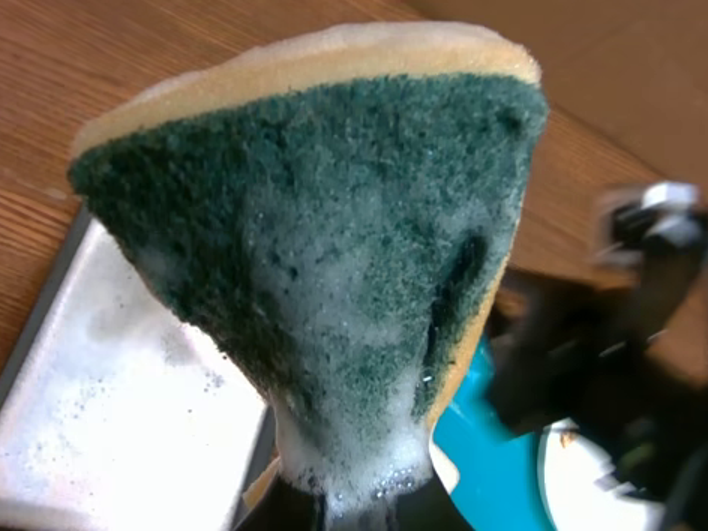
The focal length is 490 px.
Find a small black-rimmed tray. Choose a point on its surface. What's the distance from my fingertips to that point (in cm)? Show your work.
Where the fingertips would meet: at (349, 434), depth ≈ 9.5 cm
Small black-rimmed tray: at (120, 440), depth ≈ 34.2 cm
Forward = object depth − fingertip depth = 34.2 − 9.5 = 24.7 cm
Right of the fingertips ≈ -16.4 cm
Down from the fingertips ≈ 9.2 cm
Total distance = √(forward² + right² + down²) = √(24.7² + (-16.4)² + 9.2²) = 31.0 cm
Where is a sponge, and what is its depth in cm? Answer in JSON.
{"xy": [300, 180], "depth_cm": 5.8}
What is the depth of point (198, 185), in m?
0.060
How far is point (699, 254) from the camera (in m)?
0.198
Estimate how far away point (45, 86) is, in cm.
38.1
